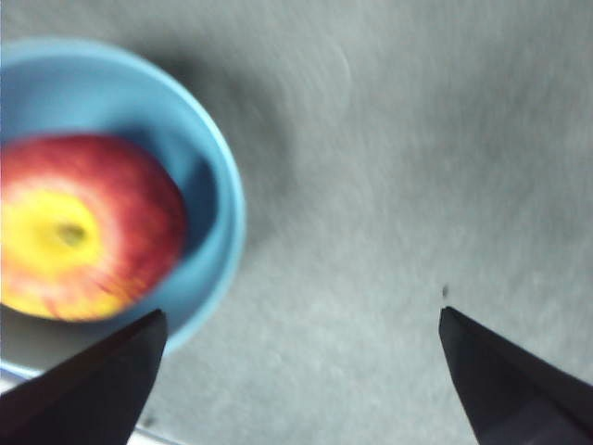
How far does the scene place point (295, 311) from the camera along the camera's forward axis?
21.3cm

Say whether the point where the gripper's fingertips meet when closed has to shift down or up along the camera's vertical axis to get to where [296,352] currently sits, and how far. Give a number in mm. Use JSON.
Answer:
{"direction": "down", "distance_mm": 38}

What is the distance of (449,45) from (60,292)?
201 millimetres

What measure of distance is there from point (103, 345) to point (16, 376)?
5.99 inches

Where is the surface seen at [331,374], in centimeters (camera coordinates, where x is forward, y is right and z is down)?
(21.6, 1.4, 7.9)

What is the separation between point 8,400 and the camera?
0.247ft

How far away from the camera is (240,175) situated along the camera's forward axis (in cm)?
20.6

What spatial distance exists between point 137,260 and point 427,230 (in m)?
0.139

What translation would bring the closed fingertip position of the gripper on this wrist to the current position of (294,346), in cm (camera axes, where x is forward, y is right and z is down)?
(9.1, -0.6, 3.4)

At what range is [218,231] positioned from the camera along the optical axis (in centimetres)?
18.6

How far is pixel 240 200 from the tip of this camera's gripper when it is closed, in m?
0.051

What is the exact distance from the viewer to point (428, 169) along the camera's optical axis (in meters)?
0.211

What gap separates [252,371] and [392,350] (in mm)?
73

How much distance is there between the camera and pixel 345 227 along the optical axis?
0.692 ft

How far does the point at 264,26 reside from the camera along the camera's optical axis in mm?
202

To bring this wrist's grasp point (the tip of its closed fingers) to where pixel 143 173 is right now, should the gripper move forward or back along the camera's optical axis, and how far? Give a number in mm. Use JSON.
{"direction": "forward", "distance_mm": 22}

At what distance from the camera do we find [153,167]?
6.09 inches

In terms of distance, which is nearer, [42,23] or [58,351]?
[58,351]

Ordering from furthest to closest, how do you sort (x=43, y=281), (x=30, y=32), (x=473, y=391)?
(x=30, y=32) > (x=43, y=281) > (x=473, y=391)

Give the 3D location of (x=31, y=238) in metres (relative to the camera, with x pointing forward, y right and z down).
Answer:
(0.138, -0.090, 0.006)

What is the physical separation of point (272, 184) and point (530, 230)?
0.443 feet

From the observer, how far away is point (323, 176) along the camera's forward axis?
8.21 inches

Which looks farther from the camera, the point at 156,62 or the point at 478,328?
the point at 156,62

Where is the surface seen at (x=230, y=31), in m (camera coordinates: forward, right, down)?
(0.201, -0.035, -0.091)

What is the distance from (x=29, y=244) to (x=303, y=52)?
143 mm

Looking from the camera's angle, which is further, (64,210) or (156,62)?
(156,62)

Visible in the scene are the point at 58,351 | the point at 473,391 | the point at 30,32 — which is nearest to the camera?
the point at 473,391
